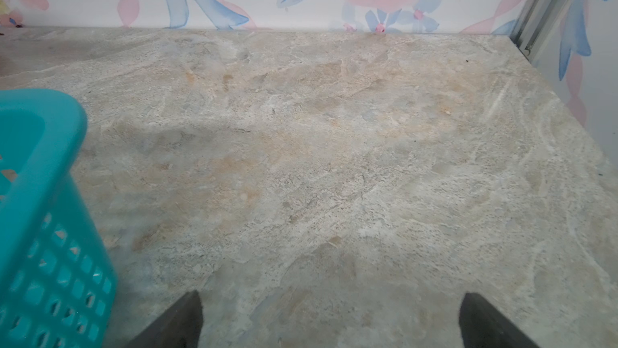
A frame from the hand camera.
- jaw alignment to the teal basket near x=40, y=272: 11.8 cm left, then 0.1 cm up
